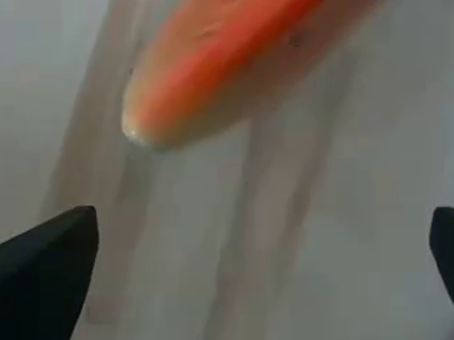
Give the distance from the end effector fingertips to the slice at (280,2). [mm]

It's 52mm.

